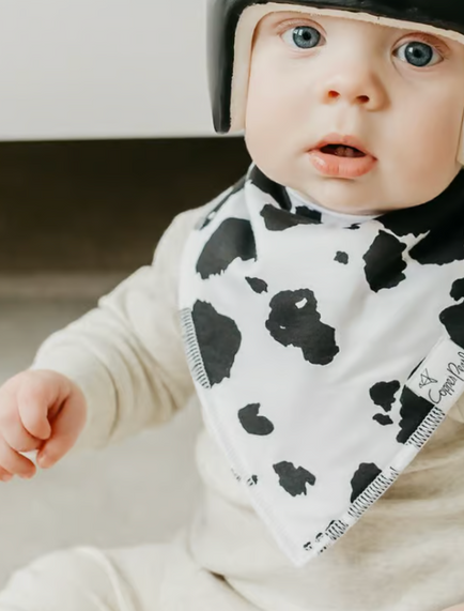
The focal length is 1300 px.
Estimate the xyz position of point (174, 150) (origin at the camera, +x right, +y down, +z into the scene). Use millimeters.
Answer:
(-76, -204, 1704)

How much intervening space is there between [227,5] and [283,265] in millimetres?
129

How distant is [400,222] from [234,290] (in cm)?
9

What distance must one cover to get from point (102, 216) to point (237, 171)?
228 millimetres

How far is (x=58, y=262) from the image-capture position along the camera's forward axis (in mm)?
1298

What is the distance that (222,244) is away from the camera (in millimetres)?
644

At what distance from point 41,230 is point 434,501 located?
0.83 meters

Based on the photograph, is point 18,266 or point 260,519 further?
point 18,266

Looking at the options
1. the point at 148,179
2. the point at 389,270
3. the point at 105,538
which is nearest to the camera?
the point at 389,270

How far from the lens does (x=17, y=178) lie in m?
1.57

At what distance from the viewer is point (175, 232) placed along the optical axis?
27.5 inches

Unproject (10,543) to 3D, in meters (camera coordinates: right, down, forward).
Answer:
(-0.14, 0.15, 0.84)

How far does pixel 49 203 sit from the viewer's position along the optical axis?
147 cm

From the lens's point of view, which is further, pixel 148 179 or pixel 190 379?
pixel 148 179

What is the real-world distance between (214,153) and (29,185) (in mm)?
262

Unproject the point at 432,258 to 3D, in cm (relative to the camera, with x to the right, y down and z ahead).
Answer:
(9, -2, 61)

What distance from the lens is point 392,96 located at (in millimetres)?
551

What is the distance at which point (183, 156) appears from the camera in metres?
1.67

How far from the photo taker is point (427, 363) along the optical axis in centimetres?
60

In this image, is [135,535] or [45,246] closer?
[135,535]

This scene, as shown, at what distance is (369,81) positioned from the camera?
542mm

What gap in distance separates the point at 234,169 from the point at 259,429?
999mm

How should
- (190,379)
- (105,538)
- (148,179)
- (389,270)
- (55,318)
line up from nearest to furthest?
(389,270), (190,379), (105,538), (55,318), (148,179)
